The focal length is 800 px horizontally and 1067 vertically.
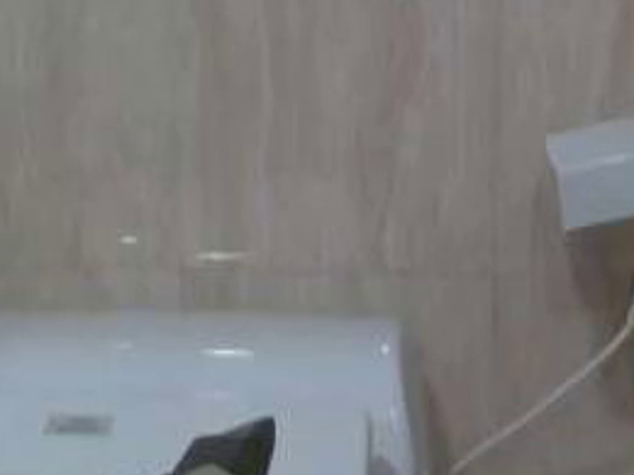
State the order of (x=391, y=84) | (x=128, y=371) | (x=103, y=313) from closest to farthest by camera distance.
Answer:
(x=128, y=371), (x=391, y=84), (x=103, y=313)

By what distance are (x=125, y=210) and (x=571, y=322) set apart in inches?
17.12

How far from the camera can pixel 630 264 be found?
0.734m

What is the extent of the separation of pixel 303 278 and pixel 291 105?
12.6 cm

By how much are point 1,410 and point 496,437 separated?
437 mm

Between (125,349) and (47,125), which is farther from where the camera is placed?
(47,125)

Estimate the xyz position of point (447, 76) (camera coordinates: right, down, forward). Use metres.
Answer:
(0.121, -0.111, 0.721)

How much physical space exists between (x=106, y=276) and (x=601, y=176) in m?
0.473

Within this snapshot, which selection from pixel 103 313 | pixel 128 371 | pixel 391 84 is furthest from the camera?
pixel 103 313

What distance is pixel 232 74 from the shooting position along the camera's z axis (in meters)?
0.745

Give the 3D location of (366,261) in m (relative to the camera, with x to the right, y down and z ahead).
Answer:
(0.050, 0.017, 0.767)

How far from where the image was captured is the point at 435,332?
0.772 m

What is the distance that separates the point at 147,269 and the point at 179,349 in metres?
0.165

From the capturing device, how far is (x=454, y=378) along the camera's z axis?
779 mm

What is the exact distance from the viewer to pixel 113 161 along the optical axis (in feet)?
2.549

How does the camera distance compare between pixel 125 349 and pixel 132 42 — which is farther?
pixel 132 42

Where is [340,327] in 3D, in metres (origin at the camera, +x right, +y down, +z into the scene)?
(0.022, 0.056, 0.677)

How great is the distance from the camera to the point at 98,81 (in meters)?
0.762

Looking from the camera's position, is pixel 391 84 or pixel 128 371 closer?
pixel 128 371

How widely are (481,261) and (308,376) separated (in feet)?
0.764

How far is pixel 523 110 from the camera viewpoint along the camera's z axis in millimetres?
718

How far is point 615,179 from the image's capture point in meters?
0.581

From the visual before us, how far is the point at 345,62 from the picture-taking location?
28.73 inches
